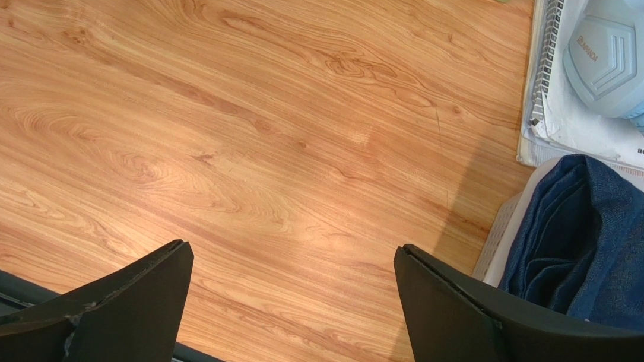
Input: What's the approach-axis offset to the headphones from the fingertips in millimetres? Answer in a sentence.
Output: In the gripper's forward direction, the gap from the tips to the headphones measures 256mm.
